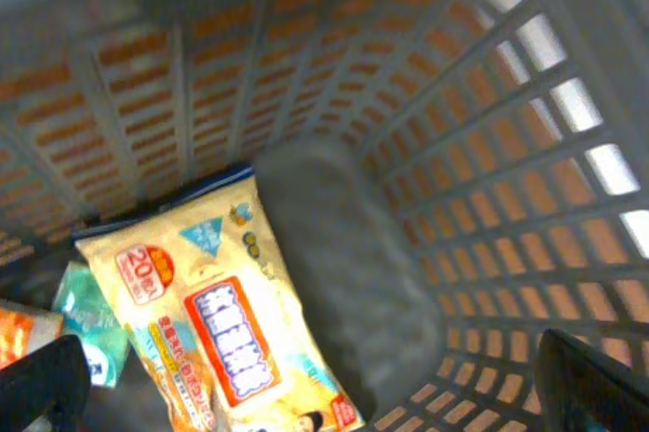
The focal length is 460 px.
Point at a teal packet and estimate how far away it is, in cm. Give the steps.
Pixel: (90, 321)
Edges: (63, 279), (119, 374)
Span in the image = sqrt((119 - 63)^2 + (374 - 279)^2) = 110 px
True span ≈ 7.3 cm
Depth = focal length * true span / span in the image = 460 * 7.3 / 110 = 30.5 cm
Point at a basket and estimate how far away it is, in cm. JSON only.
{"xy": [456, 87], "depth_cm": 27.5}
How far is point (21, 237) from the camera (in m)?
0.270
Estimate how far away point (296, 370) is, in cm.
32.3
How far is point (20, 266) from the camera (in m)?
0.309
